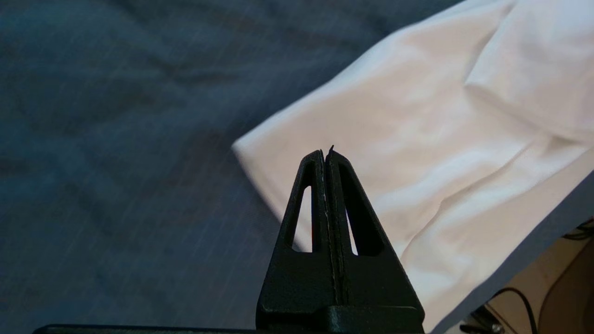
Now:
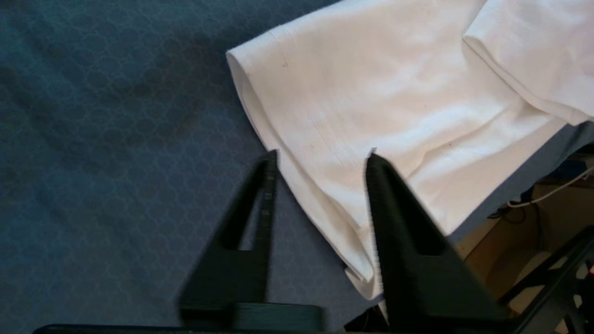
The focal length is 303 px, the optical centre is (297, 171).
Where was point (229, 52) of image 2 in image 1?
[234, 144]
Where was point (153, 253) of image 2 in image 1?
[185, 318]
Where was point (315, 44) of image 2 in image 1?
[310, 123]
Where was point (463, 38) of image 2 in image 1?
[464, 86]
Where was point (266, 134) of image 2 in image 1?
[277, 204]
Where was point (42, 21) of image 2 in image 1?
[98, 143]
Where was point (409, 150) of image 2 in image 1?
[423, 201]
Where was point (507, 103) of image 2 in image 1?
[529, 139]
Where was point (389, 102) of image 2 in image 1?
[393, 159]
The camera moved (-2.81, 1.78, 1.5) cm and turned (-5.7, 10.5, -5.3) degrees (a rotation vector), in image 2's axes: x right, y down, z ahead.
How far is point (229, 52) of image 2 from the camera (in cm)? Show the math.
Match in image 1: (234, 144)
Lens distortion: small
Without the rotation = (234, 144) rotated by (5.7, -10.5, 5.3) degrees = (176, 102)
Parallax in x = 176 − 229 = -53 px
Pixels from centre = 176 − 297 = -121 px
Depth = (focal length × move right − pixels from centre × move ahead) ÷ parallax = (303 × (-2.81) − (-121) × 1.5) ÷ (-53) = (-851.43 − (-181.5)) ÷ (-53) = -669.93 ÷ (-53) = 12.6 cm
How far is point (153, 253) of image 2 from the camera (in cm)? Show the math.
Match in image 1: (185, 318)
Lens distortion: small
Without the rotation = (185, 318) rotated by (5.7, -10.5, 5.3) degrees = (110, 280)
Parallax in x = 110 − 153 = -43 px
Pixels from centre = 110 − 297 = -187 px
Depth = (focal length × move right − pixels from centre × move ahead) ÷ parallax = (303 × (-2.81) − (-187) × 1.5) ÷ (-43) = (-851.43 − (-280.5)) ÷ (-43) = -570.93 ÷ (-43) = 13.3 cm
